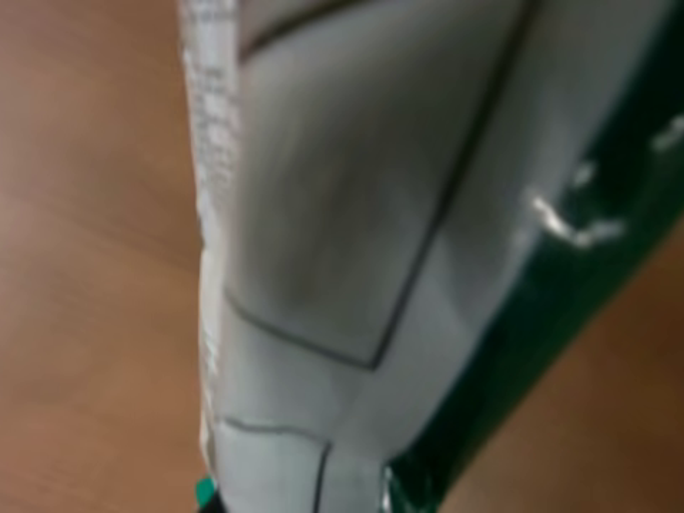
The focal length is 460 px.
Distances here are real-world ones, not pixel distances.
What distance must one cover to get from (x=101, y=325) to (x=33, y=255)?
5.8 centimetres

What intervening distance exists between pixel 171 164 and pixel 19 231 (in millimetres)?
100

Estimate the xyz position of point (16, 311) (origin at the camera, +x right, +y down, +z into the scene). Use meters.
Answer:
(-0.189, 0.032, 0.250)

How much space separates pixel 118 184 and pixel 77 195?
0.026 metres

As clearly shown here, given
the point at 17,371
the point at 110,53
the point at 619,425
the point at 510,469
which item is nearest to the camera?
the point at 17,371

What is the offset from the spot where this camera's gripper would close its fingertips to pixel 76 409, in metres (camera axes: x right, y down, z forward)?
(-0.145, 0.055, 0.160)

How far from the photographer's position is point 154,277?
0.931 ft

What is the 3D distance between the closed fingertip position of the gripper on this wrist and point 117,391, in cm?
21.7

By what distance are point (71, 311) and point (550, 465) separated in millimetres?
370

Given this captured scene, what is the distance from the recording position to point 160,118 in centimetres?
30.2

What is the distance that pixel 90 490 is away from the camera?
251 millimetres

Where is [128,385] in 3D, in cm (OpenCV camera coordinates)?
(-12.9, 7.8, 26.8)

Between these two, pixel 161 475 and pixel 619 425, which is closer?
pixel 161 475

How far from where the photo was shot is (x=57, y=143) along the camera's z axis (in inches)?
10.78

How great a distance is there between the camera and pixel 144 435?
0.875 feet

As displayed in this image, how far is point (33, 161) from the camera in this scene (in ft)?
0.875

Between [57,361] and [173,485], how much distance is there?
0.101m

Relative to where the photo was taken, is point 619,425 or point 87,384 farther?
point 619,425

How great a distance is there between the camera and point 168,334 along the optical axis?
0.282m

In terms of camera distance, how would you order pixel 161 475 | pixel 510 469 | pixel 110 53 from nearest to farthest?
1. pixel 161 475
2. pixel 110 53
3. pixel 510 469

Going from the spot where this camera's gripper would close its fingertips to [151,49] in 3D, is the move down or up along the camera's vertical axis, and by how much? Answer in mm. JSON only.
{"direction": "up", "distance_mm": 178}

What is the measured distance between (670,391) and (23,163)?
0.553 meters

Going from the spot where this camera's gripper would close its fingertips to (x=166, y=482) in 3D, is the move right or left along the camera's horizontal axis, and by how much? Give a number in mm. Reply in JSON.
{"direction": "left", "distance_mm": 96}

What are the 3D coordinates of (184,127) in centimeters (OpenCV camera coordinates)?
(-10.8, -8.8, 30.7)

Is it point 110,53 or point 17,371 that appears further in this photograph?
point 110,53

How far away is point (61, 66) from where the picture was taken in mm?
282

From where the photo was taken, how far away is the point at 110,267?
27.4 cm
